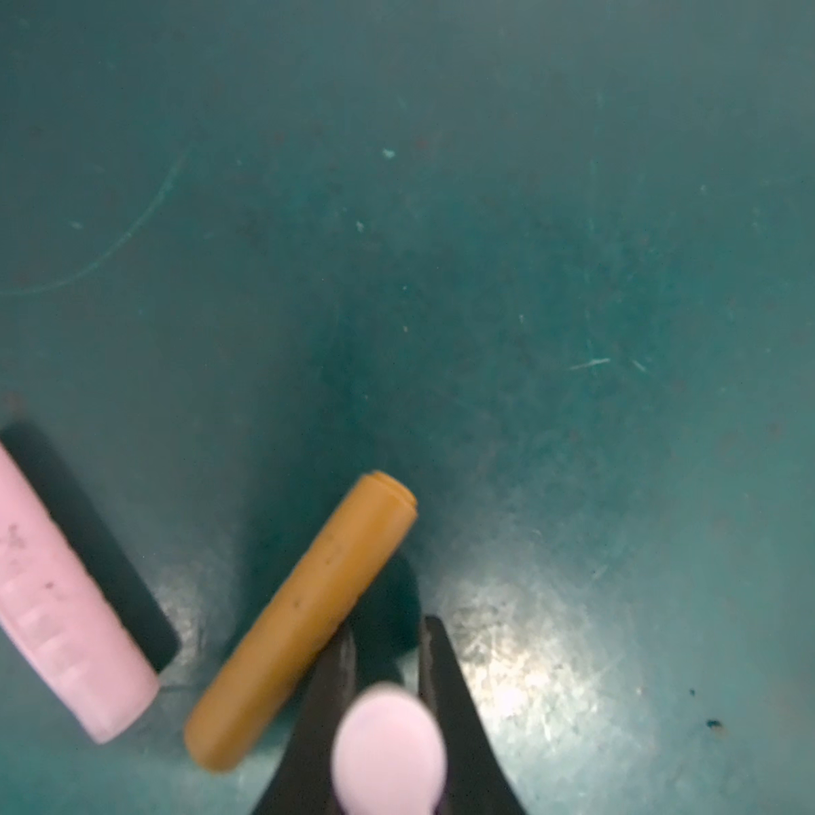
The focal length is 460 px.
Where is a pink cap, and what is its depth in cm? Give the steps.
Position in the image: (390, 751)
Endpoints: (333, 749), (444, 749)
Apparent size = 444 - 333 = 111 px
Physical size: about 1.5 cm
Distance = focal length * physical size / apparent size = 460 * 1.5 / 111 = 6.2 cm
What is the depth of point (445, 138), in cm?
9.8
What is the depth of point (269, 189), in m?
0.095
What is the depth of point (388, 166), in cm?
9.7
